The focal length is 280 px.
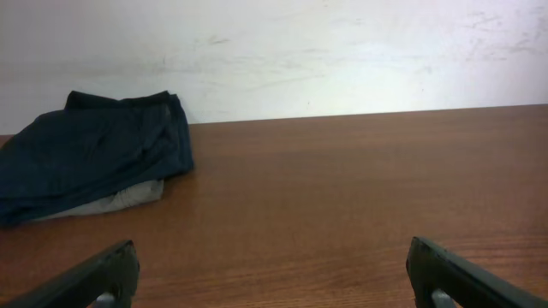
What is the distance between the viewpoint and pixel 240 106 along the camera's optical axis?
2.012ft

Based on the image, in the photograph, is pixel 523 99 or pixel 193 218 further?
pixel 523 99

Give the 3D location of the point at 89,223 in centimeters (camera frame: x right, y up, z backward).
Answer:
(-24.3, -9.0, -35.9)

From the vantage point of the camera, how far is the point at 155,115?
1.659 feet

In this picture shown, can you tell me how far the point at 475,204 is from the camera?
371mm

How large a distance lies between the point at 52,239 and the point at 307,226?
0.314 meters

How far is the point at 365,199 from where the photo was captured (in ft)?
1.264

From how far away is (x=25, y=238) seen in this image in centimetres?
34.0

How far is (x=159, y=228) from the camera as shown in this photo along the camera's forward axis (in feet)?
1.144

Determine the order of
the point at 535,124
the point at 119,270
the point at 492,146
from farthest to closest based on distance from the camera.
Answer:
the point at 535,124 > the point at 492,146 > the point at 119,270

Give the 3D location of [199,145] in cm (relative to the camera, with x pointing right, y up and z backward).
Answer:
(-14.8, 1.9, -53.6)

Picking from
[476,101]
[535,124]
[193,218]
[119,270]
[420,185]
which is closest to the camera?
[119,270]

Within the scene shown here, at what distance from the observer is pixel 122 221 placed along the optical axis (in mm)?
362

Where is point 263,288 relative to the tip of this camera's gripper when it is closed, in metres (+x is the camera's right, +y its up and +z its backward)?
(-0.011, -0.099, -0.179)

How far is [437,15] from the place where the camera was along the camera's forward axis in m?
0.557

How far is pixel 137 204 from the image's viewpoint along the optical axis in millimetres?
384

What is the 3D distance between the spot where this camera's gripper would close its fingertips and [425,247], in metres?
0.048

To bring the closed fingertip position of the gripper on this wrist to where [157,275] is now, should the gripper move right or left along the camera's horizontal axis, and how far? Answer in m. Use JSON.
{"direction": "left", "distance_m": 0.123}

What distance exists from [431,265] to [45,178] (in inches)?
17.93

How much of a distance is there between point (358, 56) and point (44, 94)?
0.655 m

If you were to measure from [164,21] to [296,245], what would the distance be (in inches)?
18.53

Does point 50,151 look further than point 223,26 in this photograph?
No

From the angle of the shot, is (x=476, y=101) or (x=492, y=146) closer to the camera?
(x=492, y=146)

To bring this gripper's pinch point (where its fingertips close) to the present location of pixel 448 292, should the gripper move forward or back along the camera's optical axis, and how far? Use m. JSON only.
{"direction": "back", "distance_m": 0.021}

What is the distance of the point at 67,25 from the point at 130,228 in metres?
0.424

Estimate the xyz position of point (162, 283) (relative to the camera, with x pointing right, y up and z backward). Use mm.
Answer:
(-116, -132, -282)

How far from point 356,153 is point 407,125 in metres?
0.175
